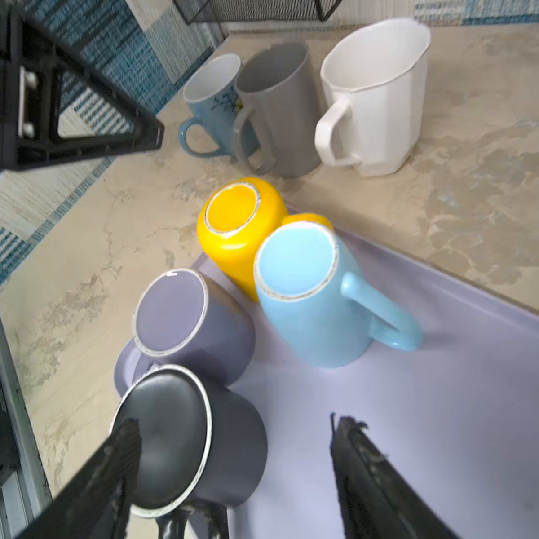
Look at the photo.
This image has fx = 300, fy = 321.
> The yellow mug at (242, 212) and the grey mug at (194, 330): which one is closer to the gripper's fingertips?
grey mug
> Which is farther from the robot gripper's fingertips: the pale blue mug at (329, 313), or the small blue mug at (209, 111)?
small blue mug
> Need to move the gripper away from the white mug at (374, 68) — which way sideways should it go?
left
